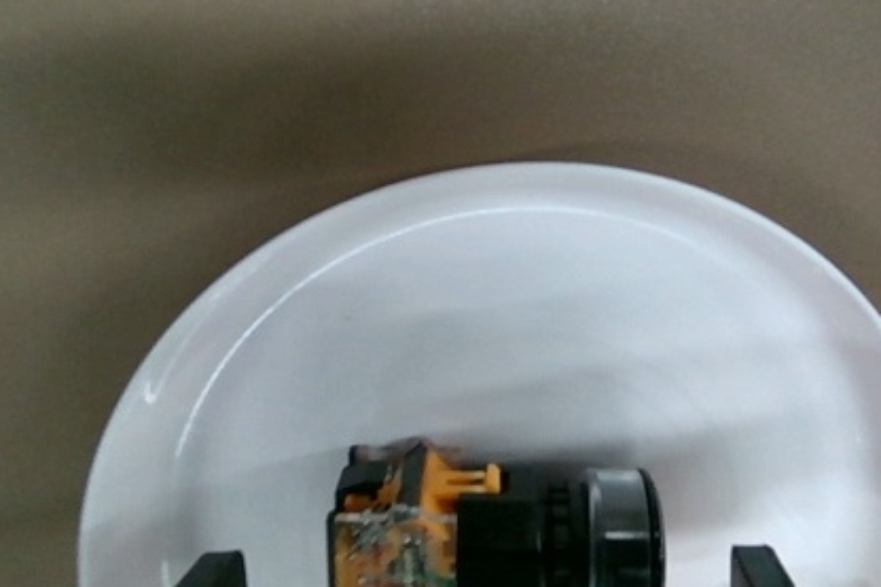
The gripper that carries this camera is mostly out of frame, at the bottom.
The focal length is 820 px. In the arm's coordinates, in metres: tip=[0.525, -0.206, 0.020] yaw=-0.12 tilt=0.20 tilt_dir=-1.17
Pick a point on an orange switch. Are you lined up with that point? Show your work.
Orange switch: at (496, 571)
Spot straight below the gripper: (488, 556)
Offset right in the picture ≈ 0.001 m
Offset up in the picture ≈ -0.004 m
Picture right, in the arm's axes = (cos(yaw), sin(yaw)) = (cos(-0.12), sin(-0.12)) = (0.993, -0.120)
Picture up, in the arm's axes = (-sin(yaw), cos(yaw)) = (0.120, 0.993)
Move = offset right * picture right + offset up * picture up = 0.001 * (0.993, -0.120) + (-0.004) * (0.120, 0.993) = (0.001, -0.004) m
New position = tip + move = (0.525, -0.206) + (0.001, -0.004) = (0.526, -0.210) m
Distance to move = sqrt(0.001^2 + (-0.004)^2) = 0.004 m
Lined up (within 0.02 m)? 0.004 < 0.02, so yes
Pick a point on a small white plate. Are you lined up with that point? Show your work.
Small white plate: at (496, 285)
Spot straight below the gripper: (488, 556)
Offset right in the picture ≈ 0.004 m
Offset up in the picture ≈ 0.051 m
Picture right, in the arm's axes = (cos(yaw), sin(yaw)) = (cos(-0.12), sin(-0.12)) = (0.993, -0.120)
Picture up, in the arm's axes = (-sin(yaw), cos(yaw)) = (0.120, 0.993)
Move = offset right * picture right + offset up * picture up = 0.004 * (0.993, -0.120) + 0.051 * (0.120, 0.993) = (0.010, 0.050) m
New position = tip + move = (0.525, -0.206) + (0.010, 0.050) = (0.535, -0.156) m
Distance to move = sqrt(0.010^2 + 0.050^2) = 0.051 m
Lined up (within 0.02 m)? 0.051 >= 0.02, so no
